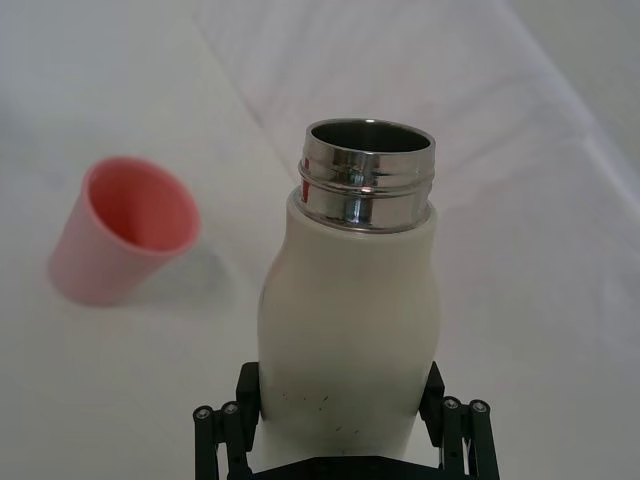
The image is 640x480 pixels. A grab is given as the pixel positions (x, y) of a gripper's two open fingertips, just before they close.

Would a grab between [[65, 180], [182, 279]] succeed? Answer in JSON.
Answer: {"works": true}

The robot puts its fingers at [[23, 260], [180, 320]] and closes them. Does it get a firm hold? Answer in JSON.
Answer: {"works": false, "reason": "slips"}

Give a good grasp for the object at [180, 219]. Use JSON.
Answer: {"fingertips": [[58, 182], [190, 269]]}

